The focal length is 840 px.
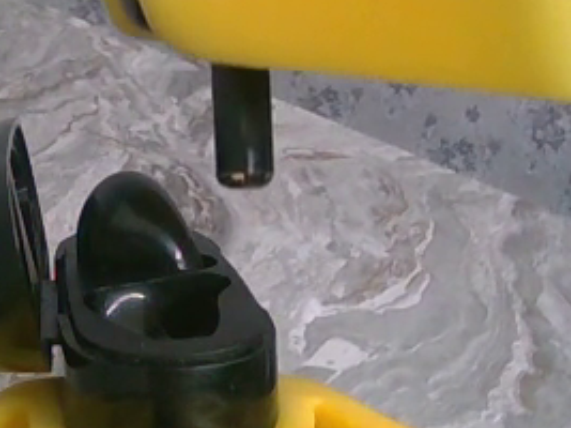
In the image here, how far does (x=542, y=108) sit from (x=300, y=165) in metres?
0.209

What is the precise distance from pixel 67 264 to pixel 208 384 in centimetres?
2.3

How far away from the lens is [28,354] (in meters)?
0.087

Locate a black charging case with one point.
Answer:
[176,347]

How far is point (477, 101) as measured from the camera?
693 millimetres

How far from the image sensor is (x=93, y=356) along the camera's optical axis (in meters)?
0.076

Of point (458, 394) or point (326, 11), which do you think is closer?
point (326, 11)

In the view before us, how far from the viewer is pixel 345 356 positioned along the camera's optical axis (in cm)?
46.5

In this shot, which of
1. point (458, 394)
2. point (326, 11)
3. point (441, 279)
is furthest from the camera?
point (441, 279)

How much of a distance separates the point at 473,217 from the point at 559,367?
129mm

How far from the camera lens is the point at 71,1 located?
30.04 inches

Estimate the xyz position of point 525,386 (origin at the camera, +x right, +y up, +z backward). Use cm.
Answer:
(12.5, -9.0, -48.7)

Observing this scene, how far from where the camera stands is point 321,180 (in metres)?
0.590

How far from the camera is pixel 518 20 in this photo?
5.6 cm

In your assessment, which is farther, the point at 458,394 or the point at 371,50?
the point at 458,394

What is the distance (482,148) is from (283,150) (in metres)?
0.191

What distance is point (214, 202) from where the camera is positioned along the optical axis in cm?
53.8

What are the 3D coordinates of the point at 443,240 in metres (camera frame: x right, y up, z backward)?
(0.100, -0.016, -0.573)
